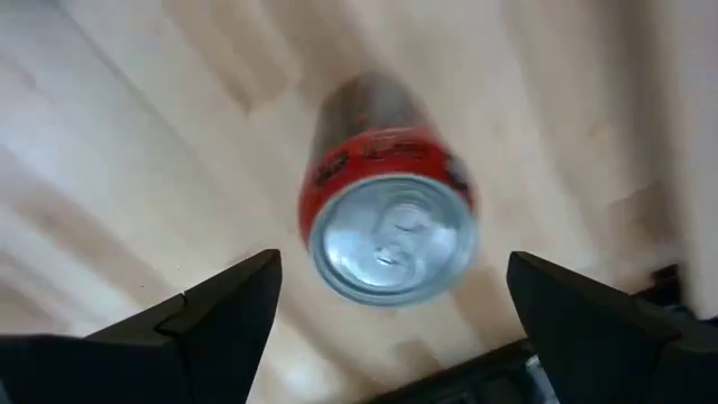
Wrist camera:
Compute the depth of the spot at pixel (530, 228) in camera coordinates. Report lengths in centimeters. About 29.8 cm.
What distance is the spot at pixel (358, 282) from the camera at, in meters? 0.145 m.
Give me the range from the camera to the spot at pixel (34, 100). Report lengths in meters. Roughly 0.217 m from the viewpoint.
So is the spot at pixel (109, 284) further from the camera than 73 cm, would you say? No.
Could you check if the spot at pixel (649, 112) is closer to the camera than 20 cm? No.
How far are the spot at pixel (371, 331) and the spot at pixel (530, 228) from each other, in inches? Somewhere around 6.8 in.
